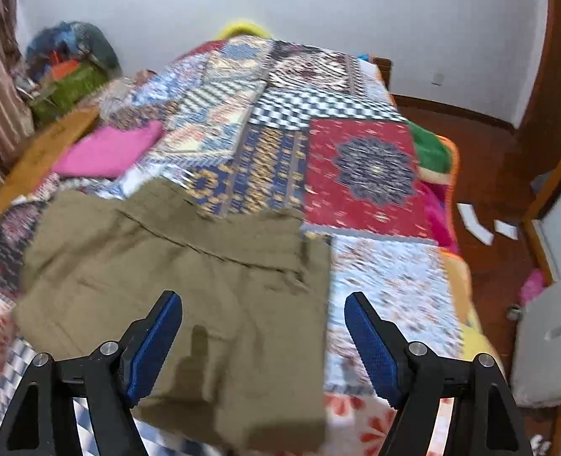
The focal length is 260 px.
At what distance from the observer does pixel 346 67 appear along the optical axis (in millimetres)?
498

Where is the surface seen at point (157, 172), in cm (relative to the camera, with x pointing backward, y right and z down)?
(-32.7, -17.0, -7.8)

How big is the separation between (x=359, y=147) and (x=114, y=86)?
1.130 meters

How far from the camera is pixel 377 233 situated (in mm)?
268

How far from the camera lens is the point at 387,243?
25.9 centimetres

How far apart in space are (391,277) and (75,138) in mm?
912

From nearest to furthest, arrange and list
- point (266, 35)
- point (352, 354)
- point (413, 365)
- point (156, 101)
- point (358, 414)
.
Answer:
point (413, 365), point (358, 414), point (352, 354), point (156, 101), point (266, 35)

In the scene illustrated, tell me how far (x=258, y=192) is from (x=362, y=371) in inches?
8.46

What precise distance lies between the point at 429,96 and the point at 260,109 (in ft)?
5.436

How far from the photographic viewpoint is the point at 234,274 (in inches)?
7.82

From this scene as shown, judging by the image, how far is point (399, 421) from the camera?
0.045m

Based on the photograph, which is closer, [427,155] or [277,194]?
[277,194]

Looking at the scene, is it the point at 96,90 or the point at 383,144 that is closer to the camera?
the point at 383,144

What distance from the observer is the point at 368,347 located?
85 millimetres

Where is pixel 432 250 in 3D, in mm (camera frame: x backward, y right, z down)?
(-251, 167, 24)

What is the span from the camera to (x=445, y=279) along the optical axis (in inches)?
8.73

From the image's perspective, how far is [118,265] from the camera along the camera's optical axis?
0.574 feet
